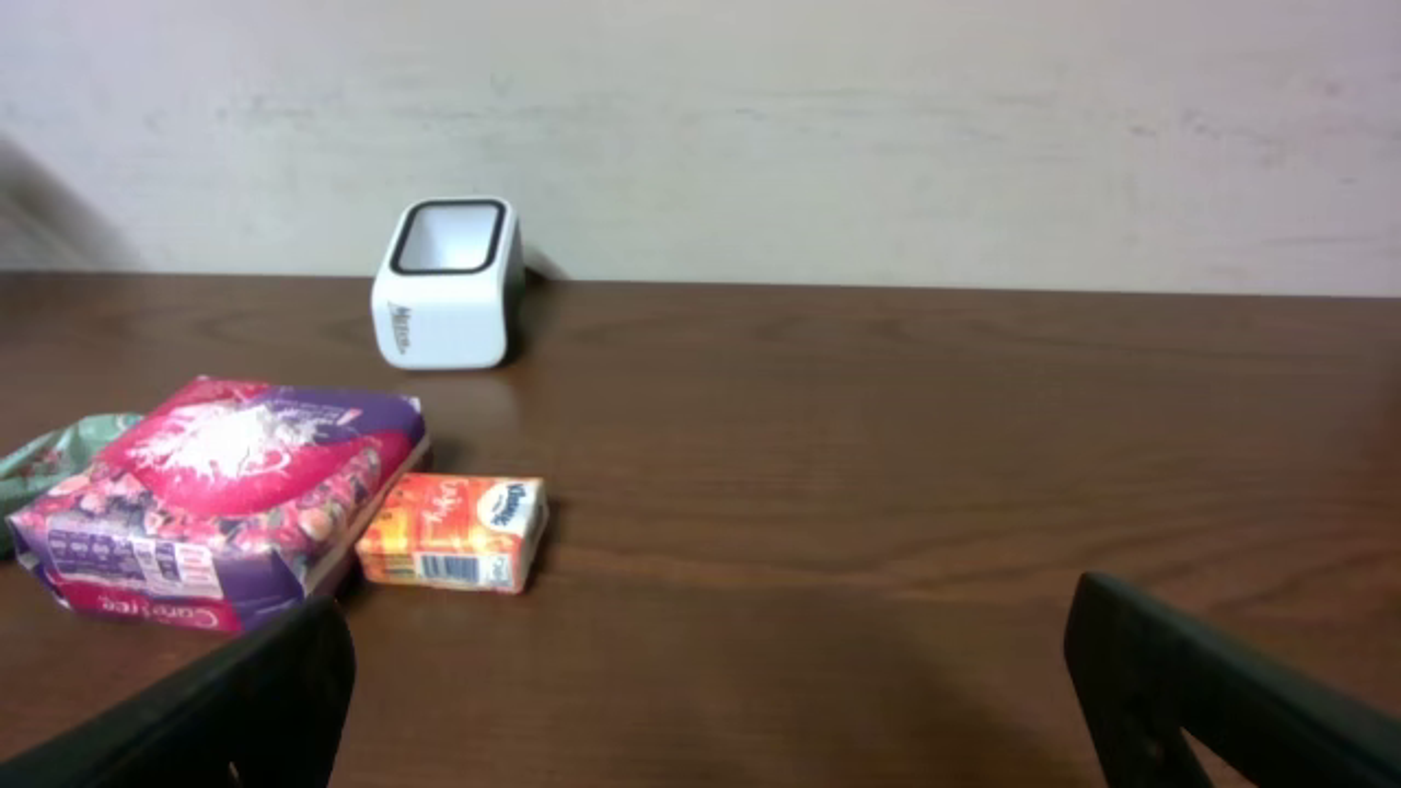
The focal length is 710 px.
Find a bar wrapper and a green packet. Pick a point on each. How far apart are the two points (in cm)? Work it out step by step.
Bar wrapper: at (454, 528), depth ≈ 30.6 cm
Green packet: at (55, 456), depth ≈ 34.9 cm
Difference across the image ≈ 21.5 cm
Depth difference = 34.9 − 30.6 = 4.3 cm
Total distance = √(difference across the image² + depth difference²) = √(21.5² + 4.3²) = 21.9 cm
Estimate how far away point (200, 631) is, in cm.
29.8
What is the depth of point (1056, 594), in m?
0.309
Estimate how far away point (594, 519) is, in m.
0.356
